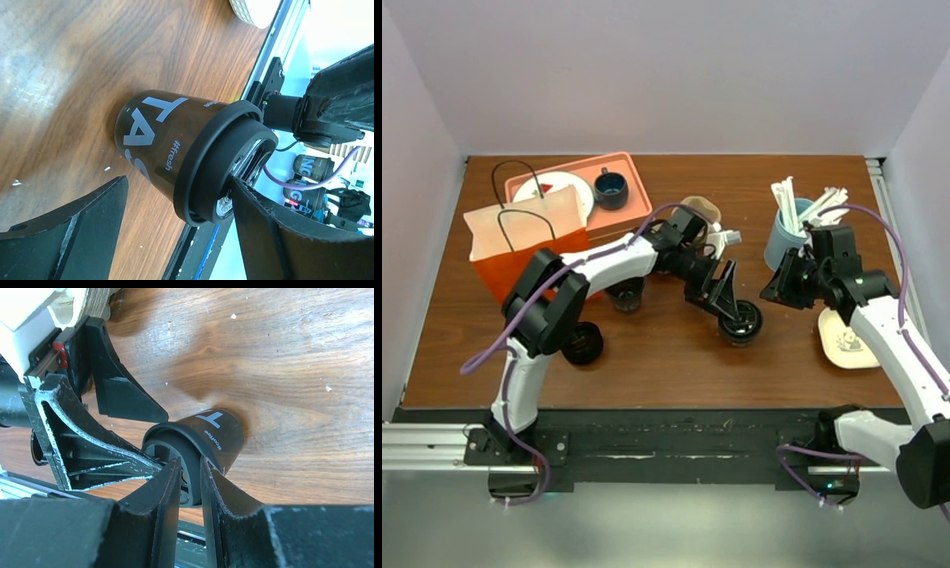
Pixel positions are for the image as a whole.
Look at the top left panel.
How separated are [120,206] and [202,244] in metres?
0.27

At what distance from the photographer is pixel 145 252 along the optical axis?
26.2cm

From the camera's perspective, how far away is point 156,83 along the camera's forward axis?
0.708 ft

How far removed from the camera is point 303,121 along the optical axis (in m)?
0.35

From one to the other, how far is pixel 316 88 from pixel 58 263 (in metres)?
0.13

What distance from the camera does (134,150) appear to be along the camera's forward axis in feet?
0.53

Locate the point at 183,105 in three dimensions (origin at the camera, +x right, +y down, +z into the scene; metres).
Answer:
(-0.005, -0.024, 0.151)

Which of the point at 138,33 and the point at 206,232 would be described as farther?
the point at 206,232

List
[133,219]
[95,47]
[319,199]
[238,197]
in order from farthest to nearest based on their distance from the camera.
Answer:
[319,199] → [133,219] → [95,47] → [238,197]

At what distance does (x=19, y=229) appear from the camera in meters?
0.07

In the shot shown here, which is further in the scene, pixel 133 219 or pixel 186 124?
pixel 133 219

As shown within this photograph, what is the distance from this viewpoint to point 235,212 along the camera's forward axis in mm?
133

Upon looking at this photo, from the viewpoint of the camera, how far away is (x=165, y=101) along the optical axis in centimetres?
16.4

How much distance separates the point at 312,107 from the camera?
341mm

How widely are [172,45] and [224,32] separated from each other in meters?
0.10

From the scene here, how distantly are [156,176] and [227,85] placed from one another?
0.22 meters

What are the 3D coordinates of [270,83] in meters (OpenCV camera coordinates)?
(0.147, -0.107, 0.417)
